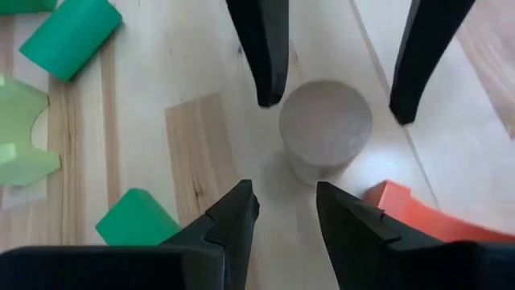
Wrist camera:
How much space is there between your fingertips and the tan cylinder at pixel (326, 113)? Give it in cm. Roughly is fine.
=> About 4 cm.
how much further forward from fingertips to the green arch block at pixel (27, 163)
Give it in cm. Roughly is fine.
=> About 4 cm.
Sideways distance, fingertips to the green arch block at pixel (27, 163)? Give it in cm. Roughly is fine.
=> 15 cm left.
